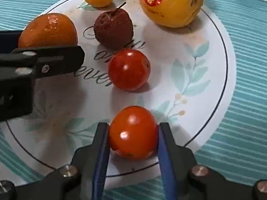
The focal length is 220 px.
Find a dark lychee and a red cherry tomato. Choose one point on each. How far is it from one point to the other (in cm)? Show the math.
Dark lychee: at (114, 28), depth ≈ 16.1 cm
Red cherry tomato: at (133, 132), depth ≈ 11.0 cm
Gap in the image plane ≈ 6.4 cm
Depth gap = 16.1 − 11.0 = 5.1 cm
Distance = √(gap in the image plane² + depth gap²) = √(6.4² + 5.1²) = 8.2 cm
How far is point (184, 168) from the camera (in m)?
0.083
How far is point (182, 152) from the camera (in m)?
0.092
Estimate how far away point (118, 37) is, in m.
0.164
